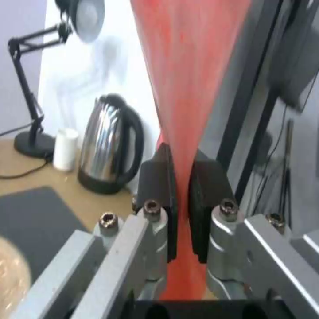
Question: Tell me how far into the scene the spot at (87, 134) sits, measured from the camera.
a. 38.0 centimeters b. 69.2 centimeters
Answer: b

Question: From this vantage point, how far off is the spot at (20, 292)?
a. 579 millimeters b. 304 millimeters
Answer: b

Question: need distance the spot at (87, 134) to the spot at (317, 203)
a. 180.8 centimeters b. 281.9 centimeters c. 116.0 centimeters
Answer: b

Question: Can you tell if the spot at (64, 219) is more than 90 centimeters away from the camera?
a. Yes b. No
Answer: b

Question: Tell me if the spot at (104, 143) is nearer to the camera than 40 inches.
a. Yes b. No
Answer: a

